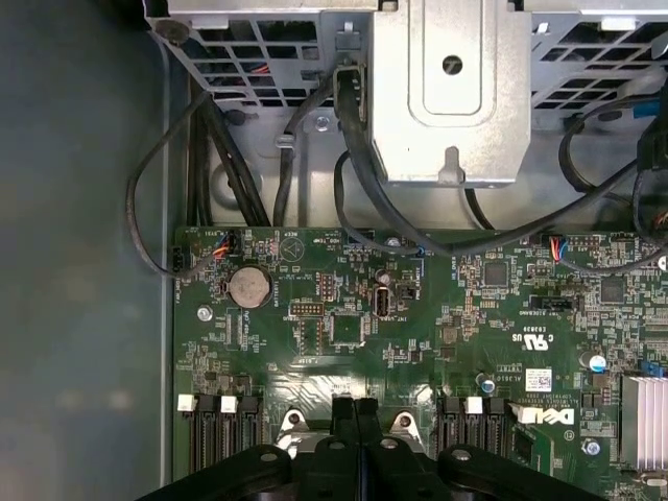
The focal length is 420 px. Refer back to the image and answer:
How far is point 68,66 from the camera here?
13.1 centimetres

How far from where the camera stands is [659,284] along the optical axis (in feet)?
0.668

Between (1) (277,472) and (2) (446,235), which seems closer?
(1) (277,472)

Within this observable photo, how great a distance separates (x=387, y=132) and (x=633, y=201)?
0.480 ft

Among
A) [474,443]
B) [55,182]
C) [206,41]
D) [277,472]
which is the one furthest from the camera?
[474,443]

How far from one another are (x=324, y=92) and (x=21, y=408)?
158mm

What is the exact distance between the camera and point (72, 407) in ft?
0.448

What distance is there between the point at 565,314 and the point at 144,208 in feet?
0.680

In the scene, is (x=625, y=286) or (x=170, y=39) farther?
(x=625, y=286)

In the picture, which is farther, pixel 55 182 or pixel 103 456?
pixel 103 456

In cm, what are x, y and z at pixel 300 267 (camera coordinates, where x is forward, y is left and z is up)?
(20.8, 1.6, -0.6)

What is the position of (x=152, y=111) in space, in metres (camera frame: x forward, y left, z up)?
(0.190, 0.082, 0.066)

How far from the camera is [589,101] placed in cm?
19.9

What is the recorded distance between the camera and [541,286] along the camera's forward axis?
0.205 m

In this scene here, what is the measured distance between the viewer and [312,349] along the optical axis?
0.208 metres

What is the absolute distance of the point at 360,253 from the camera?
0.208m

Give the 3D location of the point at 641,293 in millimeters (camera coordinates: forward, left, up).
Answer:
(204, -154, -19)

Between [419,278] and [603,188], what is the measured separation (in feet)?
0.303

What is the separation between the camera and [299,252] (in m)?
0.208

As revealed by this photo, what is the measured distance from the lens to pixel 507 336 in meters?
0.206

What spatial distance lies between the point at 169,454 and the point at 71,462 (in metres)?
0.078

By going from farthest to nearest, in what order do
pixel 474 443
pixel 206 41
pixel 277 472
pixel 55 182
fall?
pixel 474 443 > pixel 206 41 > pixel 55 182 > pixel 277 472

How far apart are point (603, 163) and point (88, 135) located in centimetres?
24.2
